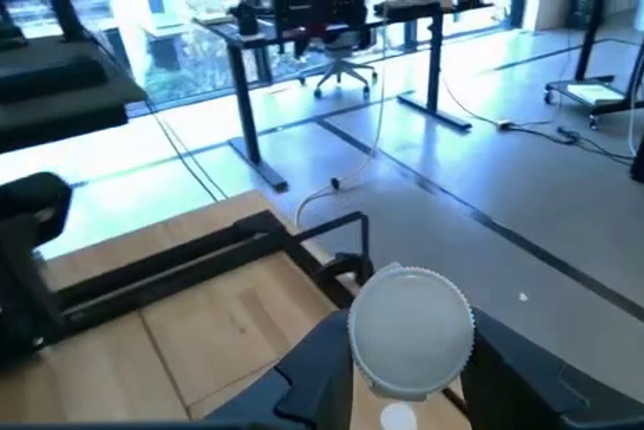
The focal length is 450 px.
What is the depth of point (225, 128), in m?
3.150
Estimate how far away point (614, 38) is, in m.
4.223
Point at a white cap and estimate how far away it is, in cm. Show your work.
Position in the image: (412, 330)
Endpoints: (398, 400), (420, 268)
Apparent size = √((420 - 398)² + (400 - 268)²) = 134 px
True size ≈ 2.7 cm
Distance = focal length · true size / apparent size = 450 · 2.7 / 134 = 9.1 cm
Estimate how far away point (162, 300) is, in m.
0.582
